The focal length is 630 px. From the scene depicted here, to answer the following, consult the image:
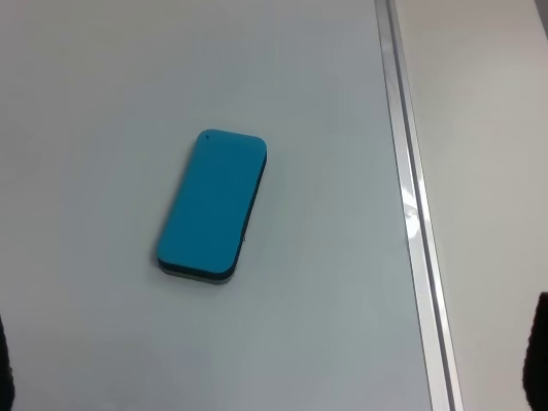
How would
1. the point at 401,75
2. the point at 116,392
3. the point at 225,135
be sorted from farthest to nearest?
the point at 401,75, the point at 225,135, the point at 116,392

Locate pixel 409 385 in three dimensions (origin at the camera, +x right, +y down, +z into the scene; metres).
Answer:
(0.080, 0.106, 0.375)

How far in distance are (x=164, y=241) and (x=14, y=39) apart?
0.24 m

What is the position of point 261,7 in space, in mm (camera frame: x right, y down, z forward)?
(-11, -172, 547)

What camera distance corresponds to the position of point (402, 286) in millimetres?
411

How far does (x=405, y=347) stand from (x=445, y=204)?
0.11 meters

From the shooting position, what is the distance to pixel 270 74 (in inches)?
19.82

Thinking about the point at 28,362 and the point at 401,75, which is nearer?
the point at 28,362

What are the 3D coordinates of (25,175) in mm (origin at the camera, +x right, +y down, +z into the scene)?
(-173, -21, 436)

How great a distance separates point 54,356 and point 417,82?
342mm

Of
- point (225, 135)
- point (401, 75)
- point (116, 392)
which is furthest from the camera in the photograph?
point (401, 75)

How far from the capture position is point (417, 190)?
0.45 meters

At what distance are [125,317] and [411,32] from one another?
34.3cm

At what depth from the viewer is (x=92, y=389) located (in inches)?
14.17

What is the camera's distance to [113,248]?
0.41 metres

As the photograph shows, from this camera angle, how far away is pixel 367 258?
1.380ft

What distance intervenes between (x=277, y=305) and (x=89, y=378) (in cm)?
12.0

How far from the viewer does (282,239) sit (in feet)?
1.39

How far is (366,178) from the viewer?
455mm

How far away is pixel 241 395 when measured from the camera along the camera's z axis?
36.5 cm

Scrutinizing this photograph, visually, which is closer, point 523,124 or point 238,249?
point 238,249

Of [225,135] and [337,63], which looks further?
[337,63]
